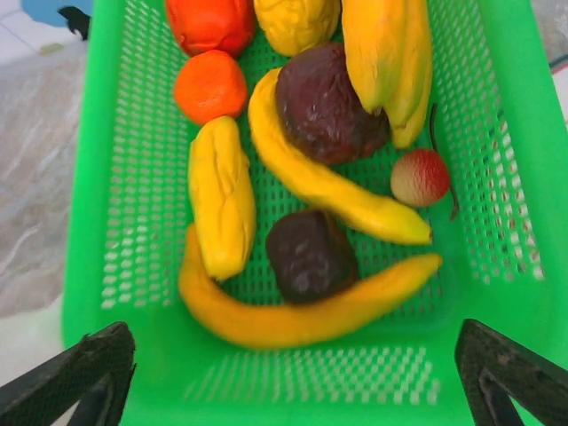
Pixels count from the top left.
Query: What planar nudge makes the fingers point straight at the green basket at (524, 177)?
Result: 4 in to the right; 1 in up.
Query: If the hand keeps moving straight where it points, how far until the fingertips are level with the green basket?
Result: 3 in.
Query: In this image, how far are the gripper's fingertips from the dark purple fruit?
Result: 4 in.
